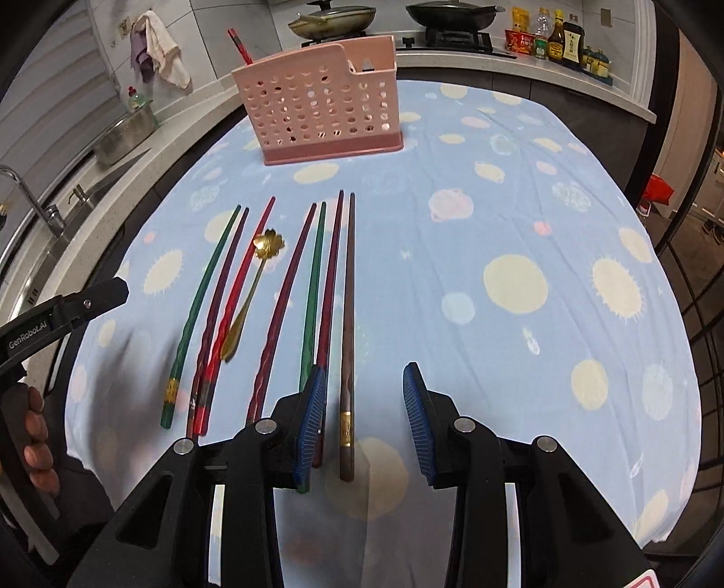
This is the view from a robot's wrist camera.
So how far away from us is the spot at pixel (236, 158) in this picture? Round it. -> Approximately 0.35 meters.
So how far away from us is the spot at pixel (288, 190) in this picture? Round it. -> Approximately 0.28 meters.
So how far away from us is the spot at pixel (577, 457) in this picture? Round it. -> Approximately 0.11 meters.
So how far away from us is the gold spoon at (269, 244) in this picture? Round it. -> Approximately 0.22 meters.
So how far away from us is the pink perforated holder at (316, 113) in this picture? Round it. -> Approximately 0.26 meters.
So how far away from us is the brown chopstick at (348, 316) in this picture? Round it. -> Approximately 0.19 meters.
